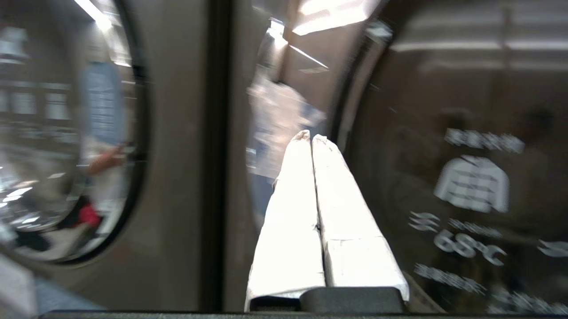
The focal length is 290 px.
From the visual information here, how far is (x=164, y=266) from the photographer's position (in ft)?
1.285

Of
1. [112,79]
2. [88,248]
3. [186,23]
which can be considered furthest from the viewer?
[88,248]

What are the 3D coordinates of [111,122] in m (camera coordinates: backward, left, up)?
(-0.388, 0.230, 0.054)

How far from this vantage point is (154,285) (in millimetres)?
400

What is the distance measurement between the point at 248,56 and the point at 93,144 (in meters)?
0.263

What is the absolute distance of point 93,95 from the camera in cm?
39.8

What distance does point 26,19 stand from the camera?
0.441m

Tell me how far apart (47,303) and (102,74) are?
41.9 centimetres

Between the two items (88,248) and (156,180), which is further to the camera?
(88,248)

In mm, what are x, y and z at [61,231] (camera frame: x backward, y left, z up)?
(-461, 353, -108)

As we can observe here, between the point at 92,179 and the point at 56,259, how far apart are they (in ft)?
0.591

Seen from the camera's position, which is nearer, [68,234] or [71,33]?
[71,33]

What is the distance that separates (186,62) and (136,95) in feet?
0.279

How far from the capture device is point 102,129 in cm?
39.6

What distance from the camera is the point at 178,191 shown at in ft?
1.224

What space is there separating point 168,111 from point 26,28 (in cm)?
29.9

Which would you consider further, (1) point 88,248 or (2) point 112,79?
(1) point 88,248

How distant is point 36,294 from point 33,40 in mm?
433

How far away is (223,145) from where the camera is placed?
337 millimetres

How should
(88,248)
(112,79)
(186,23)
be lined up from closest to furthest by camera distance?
(186,23) < (112,79) < (88,248)

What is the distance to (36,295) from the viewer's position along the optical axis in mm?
520

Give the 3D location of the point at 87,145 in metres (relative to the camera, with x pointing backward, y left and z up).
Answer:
(-0.413, 0.279, 0.025)

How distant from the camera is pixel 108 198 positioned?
40.4 centimetres
